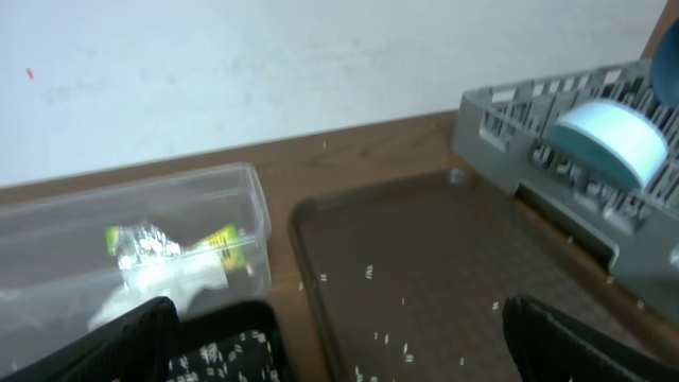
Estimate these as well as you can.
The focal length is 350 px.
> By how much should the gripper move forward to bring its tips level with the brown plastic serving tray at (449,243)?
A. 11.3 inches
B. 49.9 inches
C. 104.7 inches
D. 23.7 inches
A. 11.3 inches
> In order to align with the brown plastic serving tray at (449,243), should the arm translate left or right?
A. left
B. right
B. right
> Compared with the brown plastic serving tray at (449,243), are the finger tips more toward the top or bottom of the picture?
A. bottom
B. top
A. bottom
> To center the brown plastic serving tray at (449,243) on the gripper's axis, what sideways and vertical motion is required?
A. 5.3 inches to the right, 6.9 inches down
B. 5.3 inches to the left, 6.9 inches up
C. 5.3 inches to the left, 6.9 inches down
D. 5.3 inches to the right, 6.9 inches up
A. 5.3 inches to the right, 6.9 inches down
